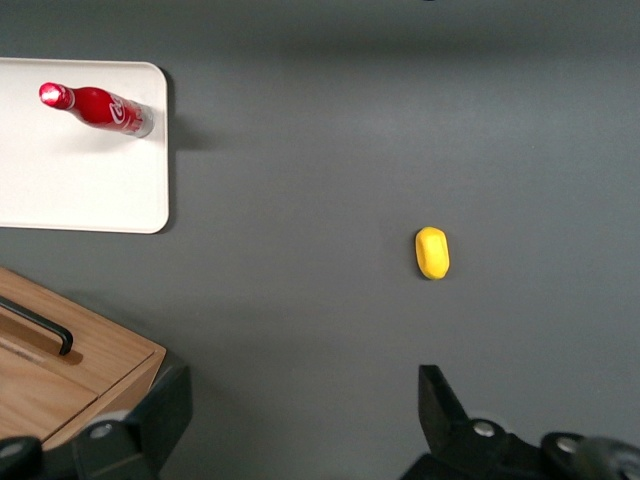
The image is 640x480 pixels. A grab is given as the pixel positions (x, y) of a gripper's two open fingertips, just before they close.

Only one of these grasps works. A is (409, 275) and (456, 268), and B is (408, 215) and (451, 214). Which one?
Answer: A

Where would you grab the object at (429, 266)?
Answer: [[410, 254], [450, 249]]

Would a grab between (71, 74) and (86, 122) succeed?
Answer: Yes

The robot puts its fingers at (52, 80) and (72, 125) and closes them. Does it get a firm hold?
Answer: Yes

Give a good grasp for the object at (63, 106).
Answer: [[68, 119], [78, 84]]

